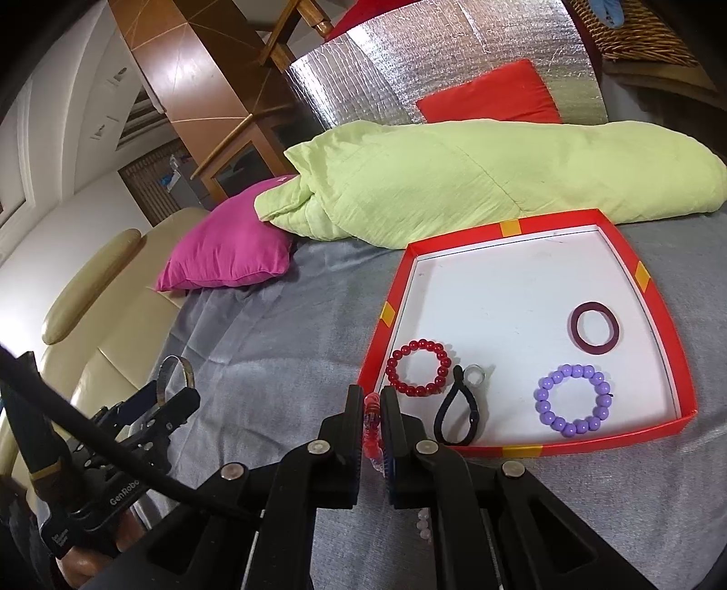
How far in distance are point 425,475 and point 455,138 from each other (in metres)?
0.40

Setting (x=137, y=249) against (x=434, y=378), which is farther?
(x=137, y=249)

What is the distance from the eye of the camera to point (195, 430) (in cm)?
36.1

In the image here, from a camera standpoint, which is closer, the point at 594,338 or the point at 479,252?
the point at 594,338

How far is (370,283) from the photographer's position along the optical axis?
40.9 centimetres

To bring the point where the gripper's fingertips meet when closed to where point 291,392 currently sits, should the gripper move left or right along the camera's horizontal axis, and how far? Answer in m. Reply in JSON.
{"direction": "left", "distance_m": 0.092}

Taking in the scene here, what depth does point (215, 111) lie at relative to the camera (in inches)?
26.91

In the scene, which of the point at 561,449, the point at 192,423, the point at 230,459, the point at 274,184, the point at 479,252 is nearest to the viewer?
the point at 561,449

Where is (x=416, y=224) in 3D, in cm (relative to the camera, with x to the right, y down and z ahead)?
(7.2, -14.1, 39.2)

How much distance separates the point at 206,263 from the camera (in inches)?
22.00

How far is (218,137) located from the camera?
760mm

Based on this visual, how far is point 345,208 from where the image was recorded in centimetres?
40.3

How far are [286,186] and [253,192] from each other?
0.20m

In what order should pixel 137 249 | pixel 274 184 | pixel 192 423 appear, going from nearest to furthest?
pixel 192 423 < pixel 274 184 < pixel 137 249

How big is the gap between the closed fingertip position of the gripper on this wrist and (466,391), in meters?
0.10

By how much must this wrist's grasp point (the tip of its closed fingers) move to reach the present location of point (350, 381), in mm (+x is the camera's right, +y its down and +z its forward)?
(-20, 28, 160)

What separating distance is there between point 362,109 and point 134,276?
3.086 feet

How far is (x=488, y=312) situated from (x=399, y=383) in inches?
4.34

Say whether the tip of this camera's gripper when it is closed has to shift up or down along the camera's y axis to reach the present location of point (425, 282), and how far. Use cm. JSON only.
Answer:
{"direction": "up", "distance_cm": 8.3}

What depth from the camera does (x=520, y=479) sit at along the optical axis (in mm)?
61

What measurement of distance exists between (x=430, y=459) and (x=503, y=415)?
13.6 cm

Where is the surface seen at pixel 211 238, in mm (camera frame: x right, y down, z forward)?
(-369, -193, 563)

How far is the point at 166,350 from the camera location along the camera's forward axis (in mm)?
558

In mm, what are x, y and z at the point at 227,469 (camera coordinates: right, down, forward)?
(-41, 44, 66)

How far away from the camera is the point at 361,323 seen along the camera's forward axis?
0.35 m

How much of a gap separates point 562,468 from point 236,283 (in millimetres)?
646

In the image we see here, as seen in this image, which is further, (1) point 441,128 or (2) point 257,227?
(2) point 257,227
